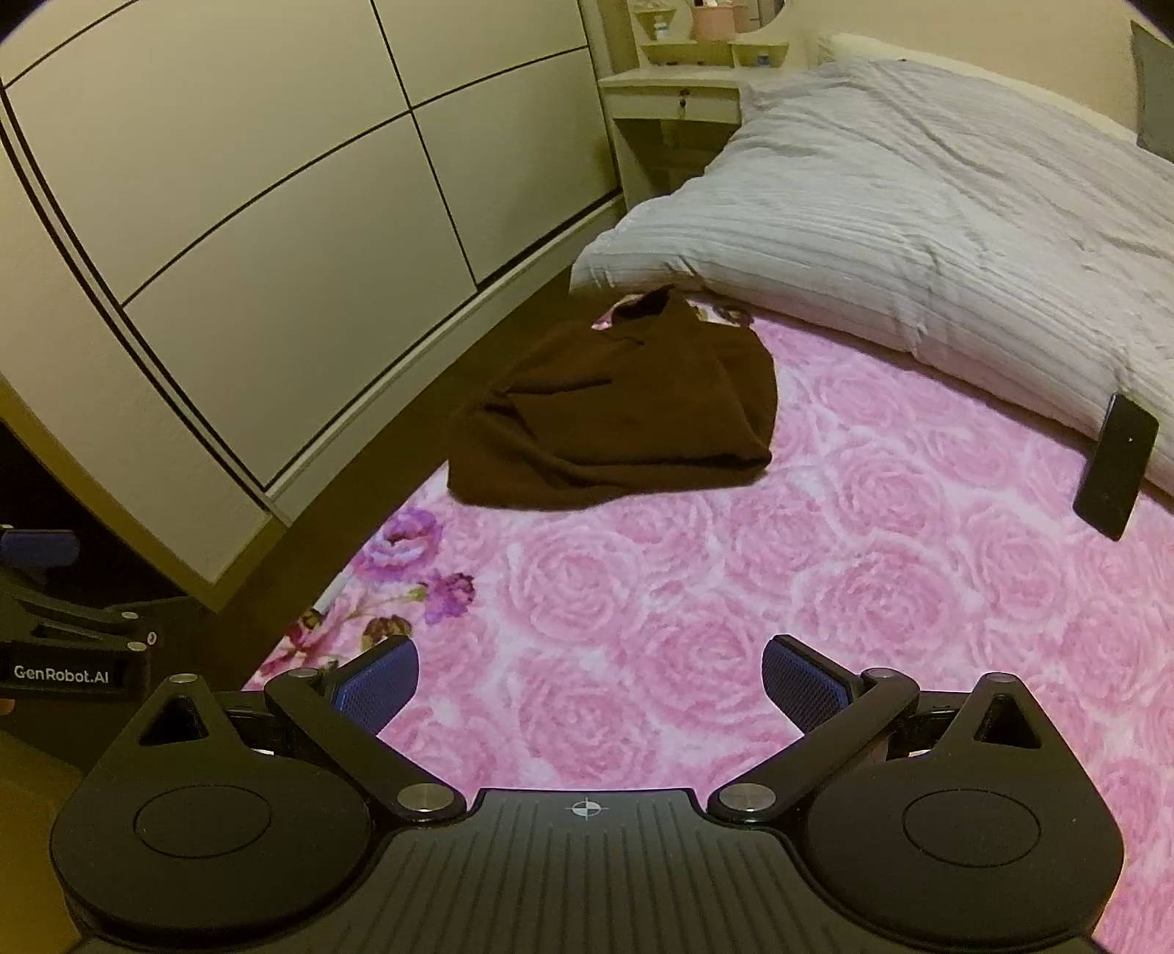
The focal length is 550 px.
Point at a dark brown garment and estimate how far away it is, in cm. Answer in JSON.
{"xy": [624, 410], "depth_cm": 53.5}
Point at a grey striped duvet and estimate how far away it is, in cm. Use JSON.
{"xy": [916, 243], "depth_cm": 49.6}
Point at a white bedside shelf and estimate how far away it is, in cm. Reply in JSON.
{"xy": [682, 96], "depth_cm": 115.4}
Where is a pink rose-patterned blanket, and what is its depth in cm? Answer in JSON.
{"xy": [843, 587], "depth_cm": 43.7}
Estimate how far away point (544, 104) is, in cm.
128.6
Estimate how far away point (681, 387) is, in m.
0.53
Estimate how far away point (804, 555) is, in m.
0.46
